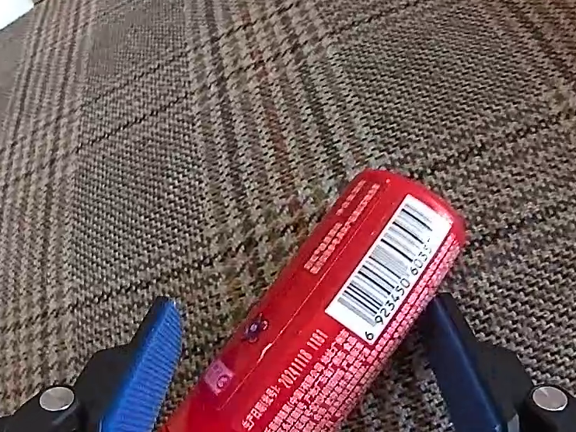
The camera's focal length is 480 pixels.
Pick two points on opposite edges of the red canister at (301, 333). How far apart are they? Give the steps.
Real span ~ 3.3 cm
Edges: (259, 300), (369, 385)
Apparent span = sqrt((369 - 259)**2 + (385 - 300)**2) = 139 px
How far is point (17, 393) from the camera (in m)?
0.15
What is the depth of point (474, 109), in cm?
15.0
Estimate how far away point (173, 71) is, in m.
0.21
